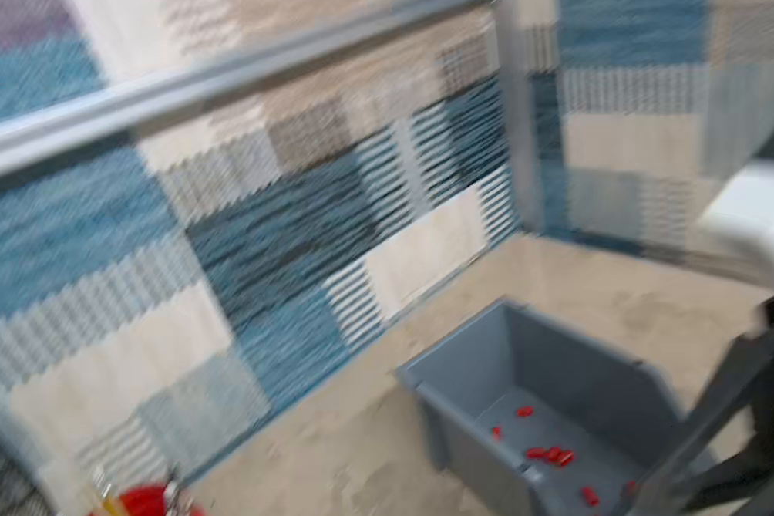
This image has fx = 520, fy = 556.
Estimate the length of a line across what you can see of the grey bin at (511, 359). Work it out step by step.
True size ~ 18.2 cm
Edges: (490, 507), (632, 358)
Apparent size = sqrt((632 - 490)**2 + (507 - 358)**2) = 206 px
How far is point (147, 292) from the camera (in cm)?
56.0
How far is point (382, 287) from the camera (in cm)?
78.5
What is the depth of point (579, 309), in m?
0.72
